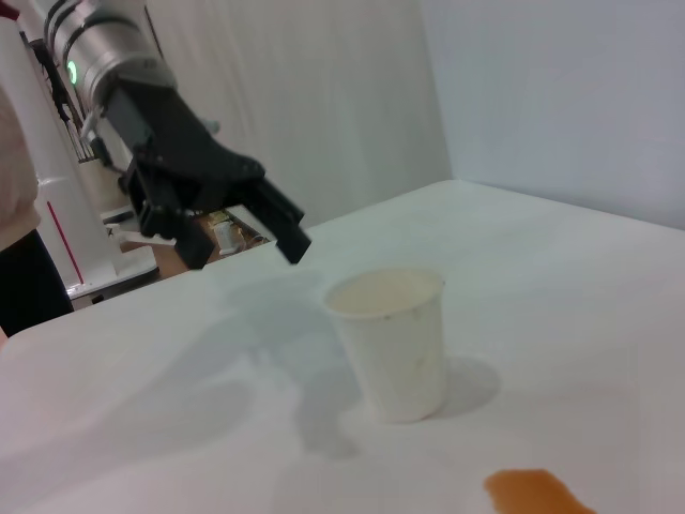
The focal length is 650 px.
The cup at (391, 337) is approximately 6 centimeters in width.
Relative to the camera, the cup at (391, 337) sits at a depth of 37 centimeters.
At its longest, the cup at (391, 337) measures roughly 10 centimeters.
